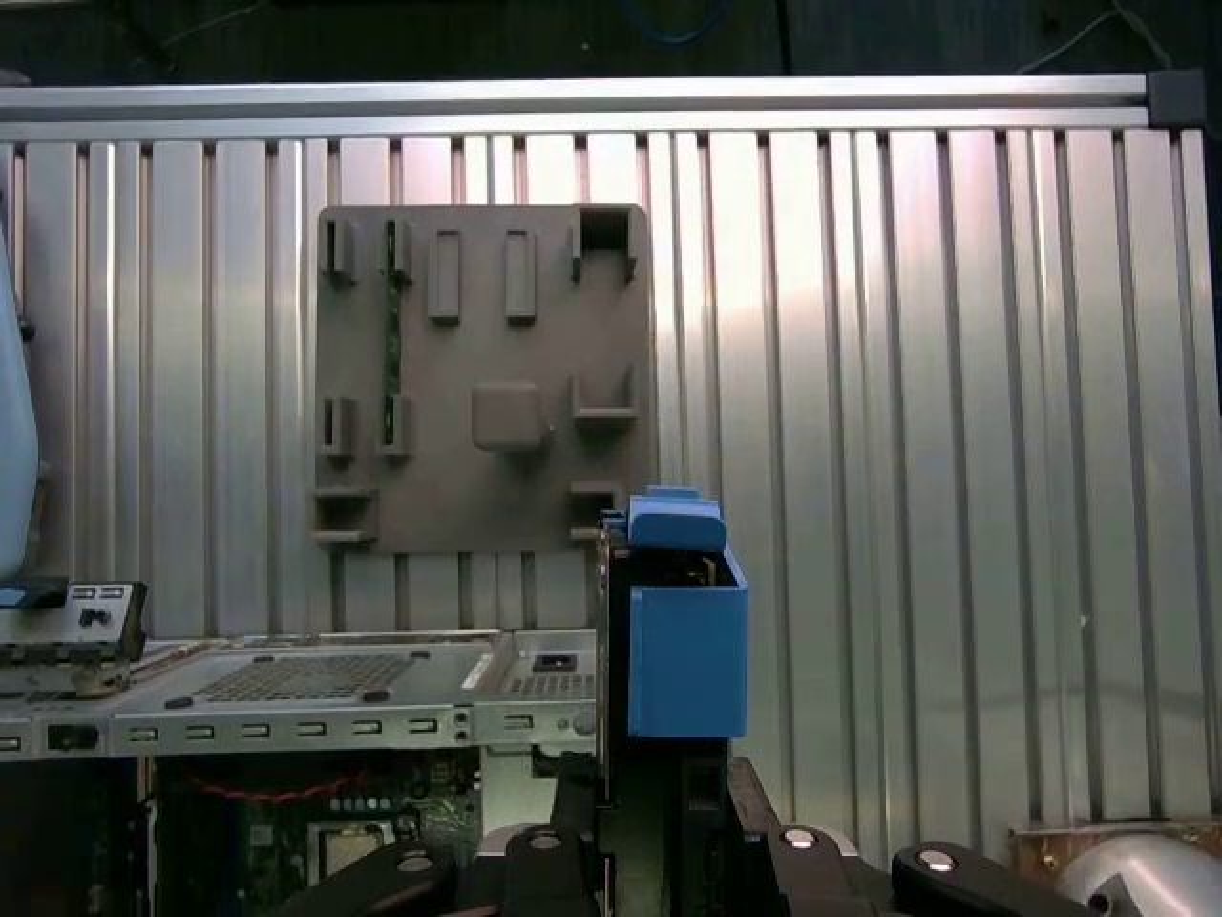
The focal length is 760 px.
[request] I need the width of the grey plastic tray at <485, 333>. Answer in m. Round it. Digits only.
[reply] 0.21
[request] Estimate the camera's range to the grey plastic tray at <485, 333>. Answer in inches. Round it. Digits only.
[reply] 18
